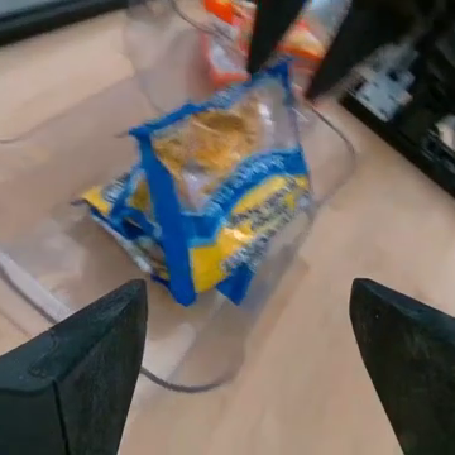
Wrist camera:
(1) What's the approach distance from the fingertips to the top packet seen at column 224, row 164 (mm)? Digits only.
Solution: 160
(2) alignment move for the top packet seen at column 224, row 164 (mm)? Digits only. Use signs: + is right and up.
Solution: [-5, +7]
